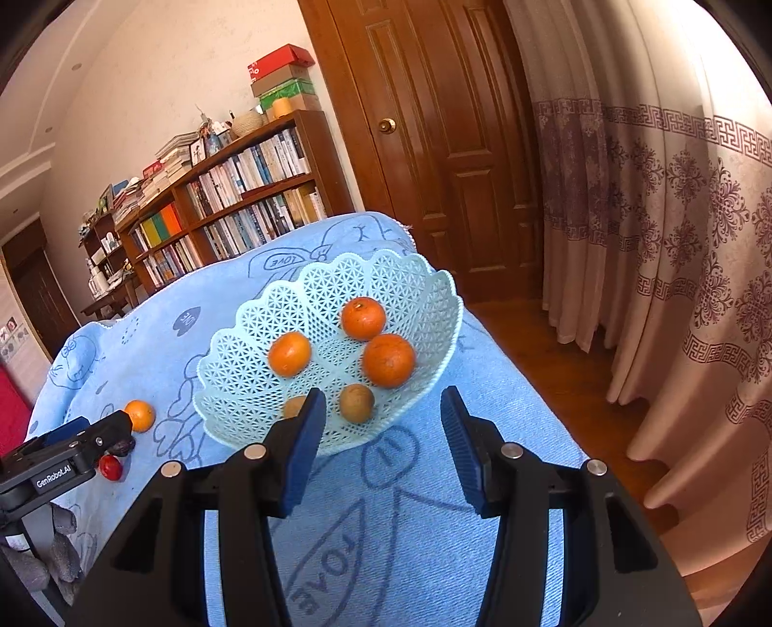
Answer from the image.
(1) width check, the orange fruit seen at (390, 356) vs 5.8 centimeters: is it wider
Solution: no
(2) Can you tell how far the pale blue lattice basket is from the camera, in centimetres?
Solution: 21.7 centimeters
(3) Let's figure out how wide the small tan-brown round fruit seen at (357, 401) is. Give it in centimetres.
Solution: 2.3 centimeters
